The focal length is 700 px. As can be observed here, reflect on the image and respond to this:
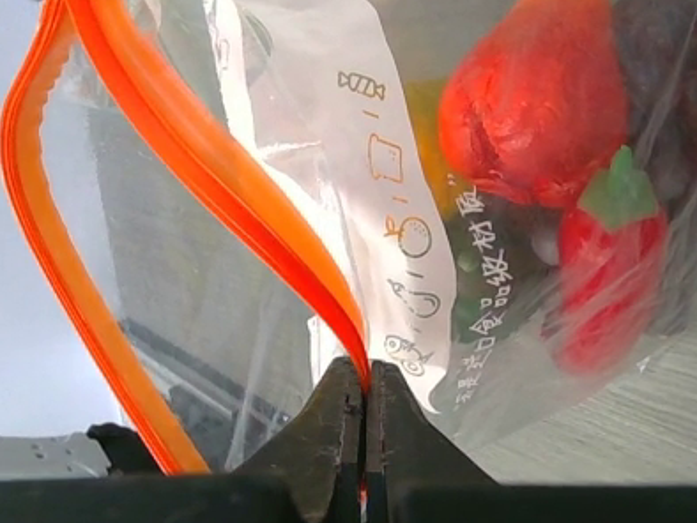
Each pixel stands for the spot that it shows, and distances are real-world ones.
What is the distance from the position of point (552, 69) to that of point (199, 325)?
0.559 metres

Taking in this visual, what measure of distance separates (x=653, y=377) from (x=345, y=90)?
0.229 meters

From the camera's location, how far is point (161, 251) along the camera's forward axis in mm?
740

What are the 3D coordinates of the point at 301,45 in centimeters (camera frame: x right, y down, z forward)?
(-1.1, -5.1, 16.7)

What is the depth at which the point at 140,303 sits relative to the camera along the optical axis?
82.8 centimetres

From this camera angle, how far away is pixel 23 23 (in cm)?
80.7

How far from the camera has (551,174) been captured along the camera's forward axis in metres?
0.207

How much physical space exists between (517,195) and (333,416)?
11.9 cm

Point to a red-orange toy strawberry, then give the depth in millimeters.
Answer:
(538, 80), 207 millimeters

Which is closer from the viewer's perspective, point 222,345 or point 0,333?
point 222,345

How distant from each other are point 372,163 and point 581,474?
0.272m

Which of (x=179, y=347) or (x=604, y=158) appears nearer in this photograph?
(x=604, y=158)

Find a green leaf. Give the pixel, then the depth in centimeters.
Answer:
(620, 193), 22.2 centimeters

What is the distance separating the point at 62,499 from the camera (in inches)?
1.38

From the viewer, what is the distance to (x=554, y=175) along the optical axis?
0.682 feet

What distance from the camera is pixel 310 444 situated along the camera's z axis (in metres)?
0.094

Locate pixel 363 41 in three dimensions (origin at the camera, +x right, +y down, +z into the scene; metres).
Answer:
(0.004, -0.051, 0.164)

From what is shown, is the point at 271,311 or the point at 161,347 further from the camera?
the point at 161,347

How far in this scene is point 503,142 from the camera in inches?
7.89
